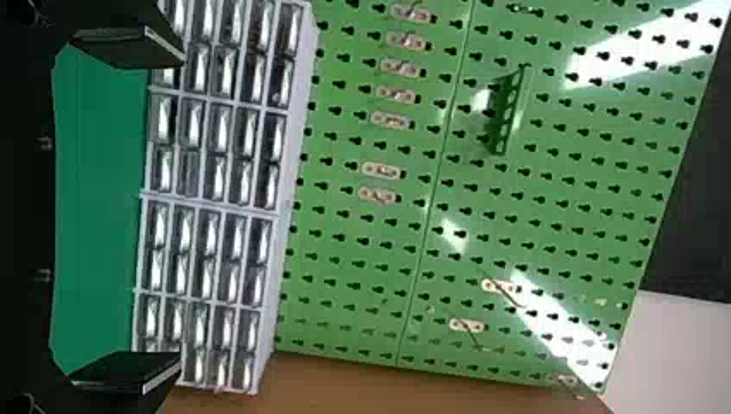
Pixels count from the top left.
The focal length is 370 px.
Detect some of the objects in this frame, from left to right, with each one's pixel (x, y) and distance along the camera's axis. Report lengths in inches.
white drawer organizer: [226, 128]; 22.5 in
green pegboard: [485, 185]; 29.6 in

